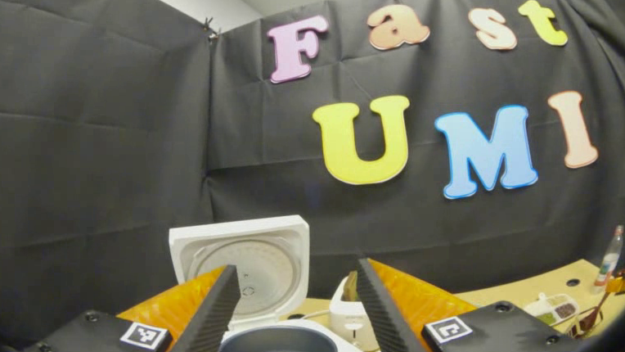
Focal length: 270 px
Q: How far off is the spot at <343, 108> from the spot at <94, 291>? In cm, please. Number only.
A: 117.6
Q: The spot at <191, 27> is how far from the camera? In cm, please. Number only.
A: 110.7
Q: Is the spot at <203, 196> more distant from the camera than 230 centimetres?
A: no
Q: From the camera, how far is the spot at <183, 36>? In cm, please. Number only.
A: 105.9
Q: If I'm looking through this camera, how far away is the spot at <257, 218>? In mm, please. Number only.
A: 1048
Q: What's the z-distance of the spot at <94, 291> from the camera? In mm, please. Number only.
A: 560
